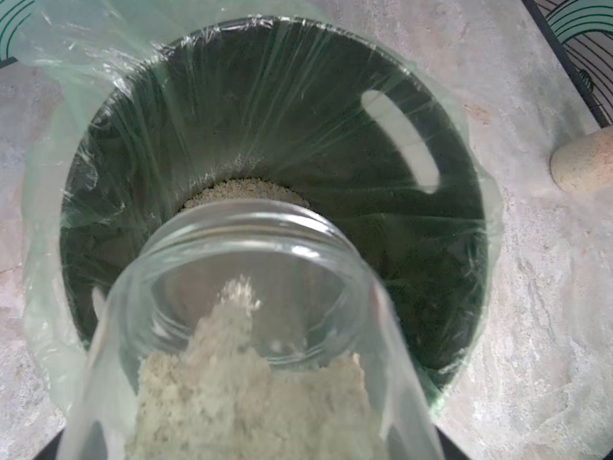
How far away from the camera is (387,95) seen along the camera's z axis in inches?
8.20

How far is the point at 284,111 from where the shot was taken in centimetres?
24.8

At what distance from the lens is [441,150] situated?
0.666 feet

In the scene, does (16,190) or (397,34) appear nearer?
(16,190)

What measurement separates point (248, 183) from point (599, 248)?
1.507 feet

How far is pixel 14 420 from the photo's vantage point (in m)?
0.313

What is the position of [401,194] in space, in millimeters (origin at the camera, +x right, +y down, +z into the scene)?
(55, -20, 228)

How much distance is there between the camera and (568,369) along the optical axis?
478 mm

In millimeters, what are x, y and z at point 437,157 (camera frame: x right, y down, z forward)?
(68, -36, 206)

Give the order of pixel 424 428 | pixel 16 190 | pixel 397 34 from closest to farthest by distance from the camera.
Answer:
pixel 424 428
pixel 16 190
pixel 397 34

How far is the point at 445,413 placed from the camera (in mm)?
431

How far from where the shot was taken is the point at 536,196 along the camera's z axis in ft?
1.665

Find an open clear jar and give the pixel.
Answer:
(253, 244)

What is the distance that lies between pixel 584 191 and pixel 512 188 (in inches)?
3.40

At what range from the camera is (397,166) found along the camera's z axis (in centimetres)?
22.6

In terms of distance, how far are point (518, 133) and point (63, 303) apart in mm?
552

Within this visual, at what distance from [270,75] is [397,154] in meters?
0.088

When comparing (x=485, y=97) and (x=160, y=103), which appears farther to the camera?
(x=485, y=97)
